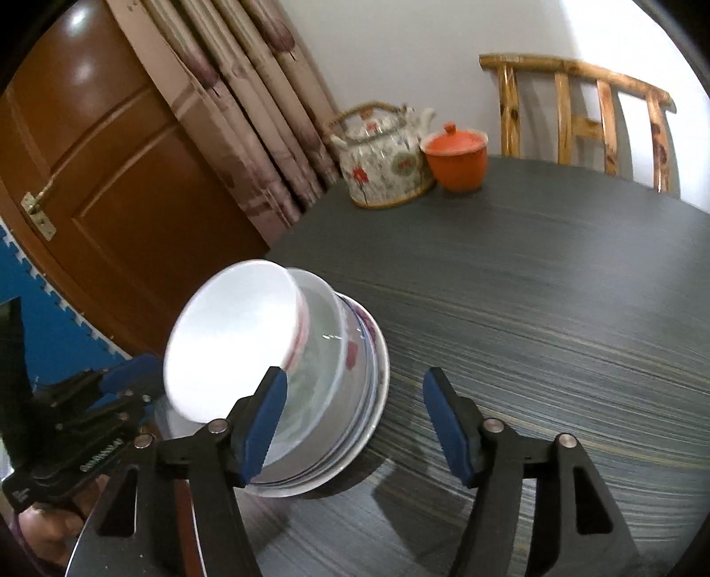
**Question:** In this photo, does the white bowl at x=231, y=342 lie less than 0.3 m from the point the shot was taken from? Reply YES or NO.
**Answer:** YES

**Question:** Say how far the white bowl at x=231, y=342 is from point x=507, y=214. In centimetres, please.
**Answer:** 29.9 cm

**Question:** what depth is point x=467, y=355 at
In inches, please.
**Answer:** 7.5 in

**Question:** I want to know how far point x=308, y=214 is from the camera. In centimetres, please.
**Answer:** 42.5 cm

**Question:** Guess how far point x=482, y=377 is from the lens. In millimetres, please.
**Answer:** 174 mm

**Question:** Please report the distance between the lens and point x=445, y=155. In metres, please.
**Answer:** 0.266 m

